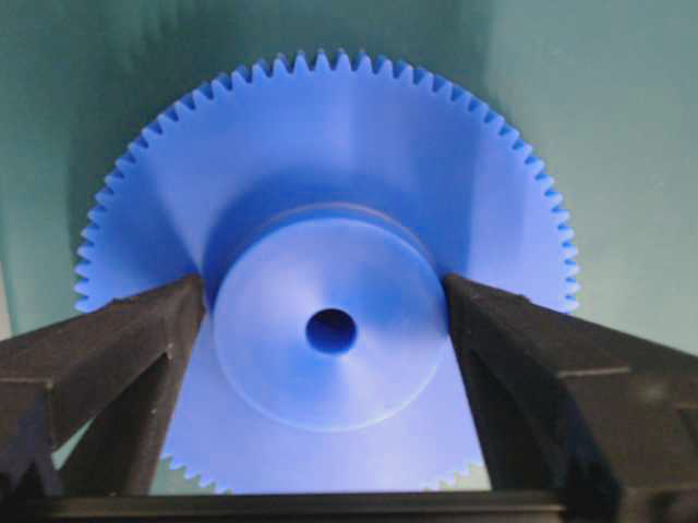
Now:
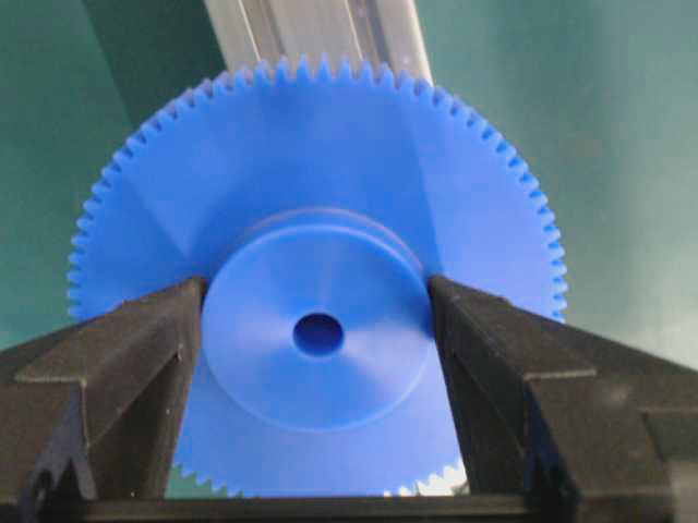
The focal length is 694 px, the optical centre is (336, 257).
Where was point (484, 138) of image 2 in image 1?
moved
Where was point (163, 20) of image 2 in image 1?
out of view
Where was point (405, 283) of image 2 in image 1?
moved
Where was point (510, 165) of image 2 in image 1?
moved
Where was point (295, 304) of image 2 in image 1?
moved
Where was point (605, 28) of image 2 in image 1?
out of view
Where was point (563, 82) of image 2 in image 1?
out of view
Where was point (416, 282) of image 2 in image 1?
moved
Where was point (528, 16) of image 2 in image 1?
out of view
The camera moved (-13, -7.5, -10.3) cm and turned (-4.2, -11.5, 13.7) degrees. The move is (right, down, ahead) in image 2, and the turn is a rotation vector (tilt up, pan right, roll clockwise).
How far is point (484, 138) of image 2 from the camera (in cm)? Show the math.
Match in image 1: it moved, so can't triangulate
Depth ≈ 15.4 cm
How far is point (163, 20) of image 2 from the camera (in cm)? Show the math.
Match in image 1: out of view, so can't triangulate
Depth ≈ 24.4 cm
